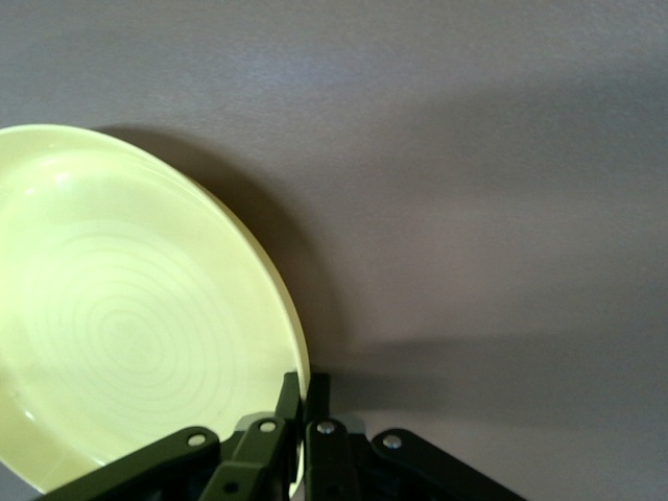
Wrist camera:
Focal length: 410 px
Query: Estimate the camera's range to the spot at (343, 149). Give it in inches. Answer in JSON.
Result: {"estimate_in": 5.2}
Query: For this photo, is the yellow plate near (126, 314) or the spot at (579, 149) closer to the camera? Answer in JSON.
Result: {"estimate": "spot at (579, 149)"}
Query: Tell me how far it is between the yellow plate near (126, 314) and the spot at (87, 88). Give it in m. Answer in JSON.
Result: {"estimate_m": 0.090}
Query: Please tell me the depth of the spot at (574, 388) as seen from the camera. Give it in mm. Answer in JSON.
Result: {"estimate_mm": 142}
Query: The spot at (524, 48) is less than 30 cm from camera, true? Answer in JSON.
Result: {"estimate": true}
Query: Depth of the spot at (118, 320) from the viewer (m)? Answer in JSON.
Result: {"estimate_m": 0.174}
